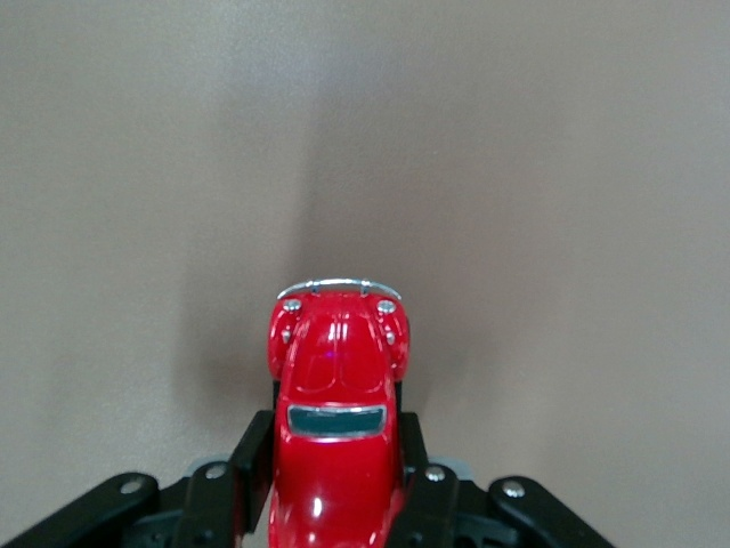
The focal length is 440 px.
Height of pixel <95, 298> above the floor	0.000 metres
